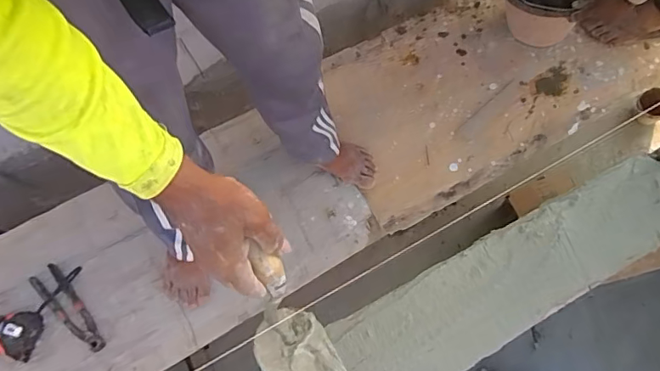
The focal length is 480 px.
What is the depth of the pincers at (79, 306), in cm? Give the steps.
Endpoints: (47, 265), (103, 348)
Physical size: about 20.2 cm
Size in pixels = sqrt((103 - 47)^2 + (348 - 265)^2) = 100 px
Depth = focal length * physical size / size in pixels = 480 * 20.2 / 100 = 97.0 cm
